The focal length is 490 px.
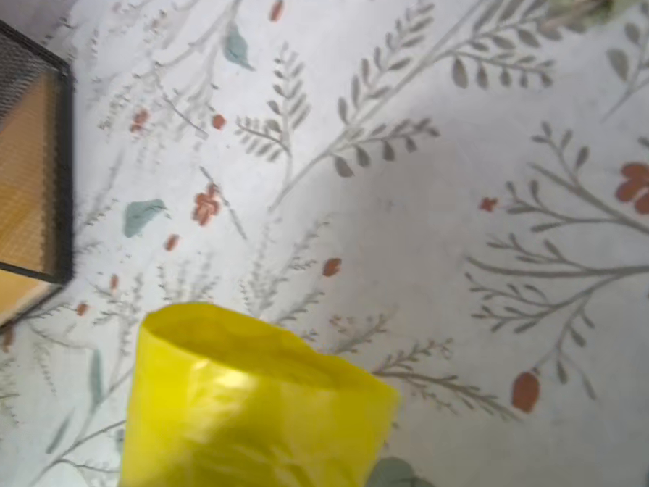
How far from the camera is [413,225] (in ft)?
0.508

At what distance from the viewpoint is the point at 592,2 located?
0.139m

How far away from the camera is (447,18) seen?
0.553 feet

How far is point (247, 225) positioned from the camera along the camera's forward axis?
19.0 cm

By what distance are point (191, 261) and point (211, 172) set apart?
3.8cm

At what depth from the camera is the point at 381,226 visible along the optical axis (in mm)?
160

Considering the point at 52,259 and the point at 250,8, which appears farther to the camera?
the point at 52,259

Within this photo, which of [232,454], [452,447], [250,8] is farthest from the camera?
[250,8]

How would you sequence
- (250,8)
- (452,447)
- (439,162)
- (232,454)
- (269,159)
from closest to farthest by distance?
1. (232,454)
2. (452,447)
3. (439,162)
4. (269,159)
5. (250,8)

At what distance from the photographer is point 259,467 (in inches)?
2.69

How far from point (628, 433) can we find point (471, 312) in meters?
0.038

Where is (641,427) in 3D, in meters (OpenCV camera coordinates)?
(0.063, 0.036, 0.118)

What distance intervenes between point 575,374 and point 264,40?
0.164 m

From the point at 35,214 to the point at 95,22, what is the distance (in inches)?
5.55

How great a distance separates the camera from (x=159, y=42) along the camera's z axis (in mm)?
262

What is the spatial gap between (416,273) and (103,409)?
15.2 cm

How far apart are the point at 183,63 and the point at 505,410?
204mm

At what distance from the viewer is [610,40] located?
5.57 inches

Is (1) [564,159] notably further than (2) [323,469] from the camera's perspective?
Yes

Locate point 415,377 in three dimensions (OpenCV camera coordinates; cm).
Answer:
(2.3, 3.4, 14.2)

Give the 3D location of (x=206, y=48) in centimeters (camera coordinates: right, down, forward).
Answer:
(-6.0, -9.1, 23.6)

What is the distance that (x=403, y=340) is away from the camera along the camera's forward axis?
14.7 centimetres

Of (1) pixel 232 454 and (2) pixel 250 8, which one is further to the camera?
(2) pixel 250 8
